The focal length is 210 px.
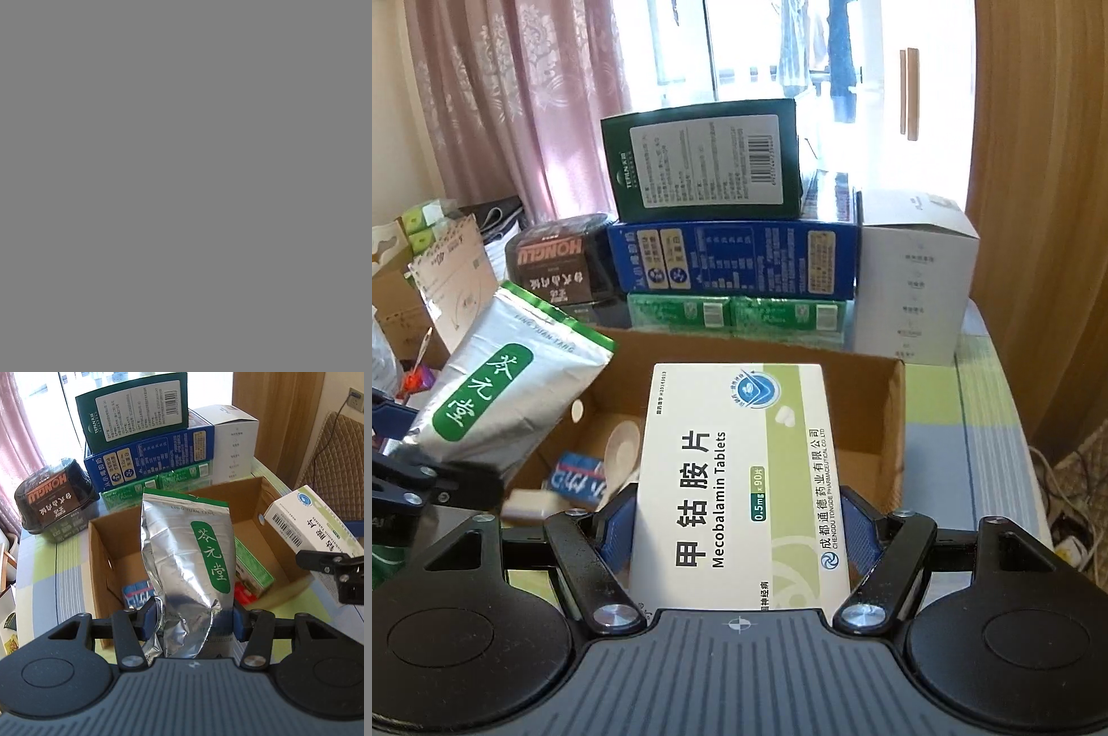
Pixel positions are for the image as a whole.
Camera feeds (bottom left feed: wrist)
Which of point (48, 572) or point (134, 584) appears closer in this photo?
point (134, 584)

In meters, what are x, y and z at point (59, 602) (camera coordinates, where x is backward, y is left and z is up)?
(-0.388, 0.266, -0.105)

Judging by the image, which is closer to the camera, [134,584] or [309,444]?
[134,584]

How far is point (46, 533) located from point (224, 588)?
464mm

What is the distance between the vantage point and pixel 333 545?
0.16 meters

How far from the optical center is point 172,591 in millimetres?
126

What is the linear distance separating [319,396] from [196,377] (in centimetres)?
55.4

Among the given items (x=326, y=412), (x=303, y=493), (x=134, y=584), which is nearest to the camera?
(x=303, y=493)

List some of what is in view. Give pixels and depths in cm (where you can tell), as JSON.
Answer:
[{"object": "quilted brown cover", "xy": [350, 464], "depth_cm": 58.1}, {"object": "open brown cardboard box", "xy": [279, 545]}, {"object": "tabletop", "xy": [35, 562], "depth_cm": 44.7}]

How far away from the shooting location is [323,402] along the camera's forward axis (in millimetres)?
573

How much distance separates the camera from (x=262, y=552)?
419 mm

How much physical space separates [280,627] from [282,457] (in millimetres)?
968

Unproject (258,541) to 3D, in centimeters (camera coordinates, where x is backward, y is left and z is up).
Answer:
(-43.4, -16.7, 2.6)

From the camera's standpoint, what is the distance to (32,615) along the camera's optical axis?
371 millimetres

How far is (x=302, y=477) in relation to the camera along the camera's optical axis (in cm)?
84.7

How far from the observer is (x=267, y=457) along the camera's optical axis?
782mm

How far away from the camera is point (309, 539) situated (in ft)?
0.54

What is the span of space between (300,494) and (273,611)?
23.6 cm
